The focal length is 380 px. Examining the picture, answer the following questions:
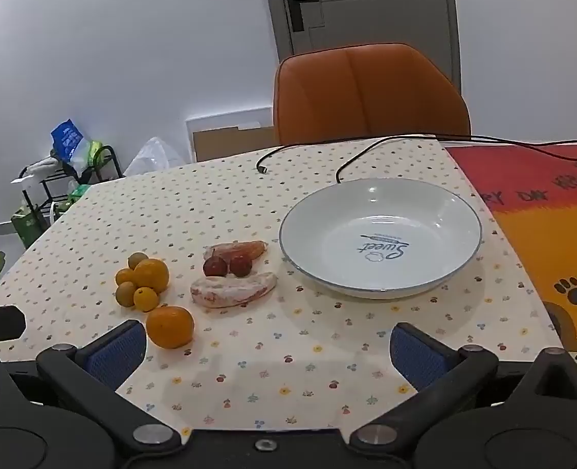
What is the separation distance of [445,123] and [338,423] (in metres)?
0.771

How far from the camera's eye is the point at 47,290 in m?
0.437

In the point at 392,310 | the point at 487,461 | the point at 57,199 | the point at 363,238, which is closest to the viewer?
the point at 487,461

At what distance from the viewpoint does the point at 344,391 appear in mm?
270

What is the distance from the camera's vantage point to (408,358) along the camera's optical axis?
119mm

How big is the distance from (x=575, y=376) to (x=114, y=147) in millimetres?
2248

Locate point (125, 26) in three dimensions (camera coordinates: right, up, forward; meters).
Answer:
(-0.817, 1.067, 1.618)

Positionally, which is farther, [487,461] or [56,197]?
[56,197]

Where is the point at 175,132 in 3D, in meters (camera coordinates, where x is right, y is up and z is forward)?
(-0.597, 0.546, 1.931)

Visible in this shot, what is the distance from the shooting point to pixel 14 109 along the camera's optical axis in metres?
1.844

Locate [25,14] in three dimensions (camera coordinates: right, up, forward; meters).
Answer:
(-1.481, 1.267, 1.527)

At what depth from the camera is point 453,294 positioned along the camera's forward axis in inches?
13.20

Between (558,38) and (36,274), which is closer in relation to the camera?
(36,274)

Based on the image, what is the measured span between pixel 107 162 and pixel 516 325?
2.106 metres

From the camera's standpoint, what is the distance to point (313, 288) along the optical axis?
14.84 inches

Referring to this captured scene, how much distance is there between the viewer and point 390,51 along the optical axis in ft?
2.704

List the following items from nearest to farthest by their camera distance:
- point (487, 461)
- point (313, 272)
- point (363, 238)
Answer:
1. point (487, 461)
2. point (313, 272)
3. point (363, 238)

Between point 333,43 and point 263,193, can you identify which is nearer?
point 263,193

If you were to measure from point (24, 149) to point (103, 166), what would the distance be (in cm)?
66.8

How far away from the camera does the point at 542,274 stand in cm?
33.5

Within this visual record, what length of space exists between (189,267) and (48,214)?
2.238 metres

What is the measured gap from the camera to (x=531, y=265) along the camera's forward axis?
13.73 inches

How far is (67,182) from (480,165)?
2.217m
